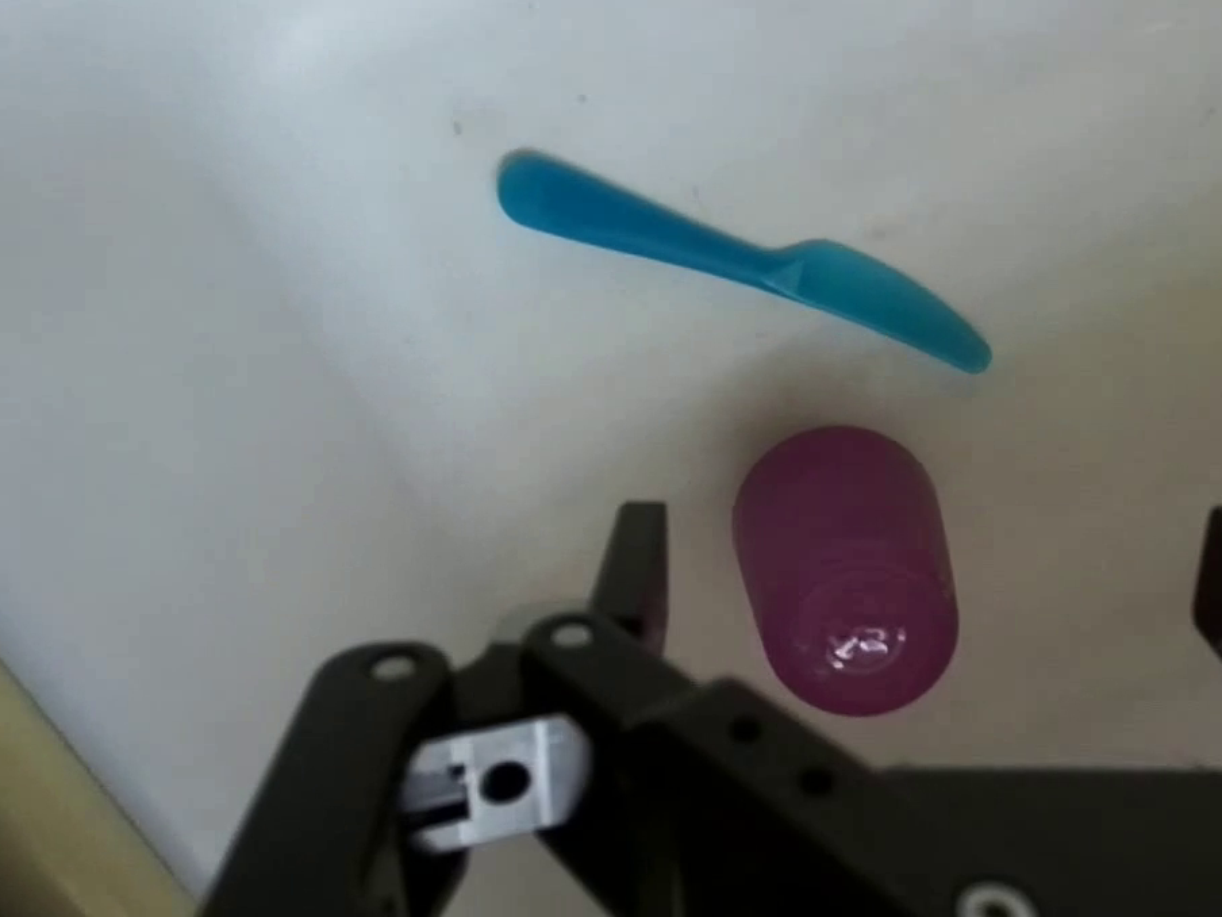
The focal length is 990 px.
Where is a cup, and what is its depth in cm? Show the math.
Position in the image: (846, 571)
Edges: (750, 596), (946, 546)
Size in the image = sqrt((946 - 750)**2 + (596 - 546)**2) = 202 px
Physical size ~ 6.3 cm
Distance = focal length * physical size / size in the image = 990 * 6.3 / 202 = 30.9 cm
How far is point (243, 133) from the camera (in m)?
0.307
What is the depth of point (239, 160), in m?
0.306
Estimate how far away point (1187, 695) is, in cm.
39.9
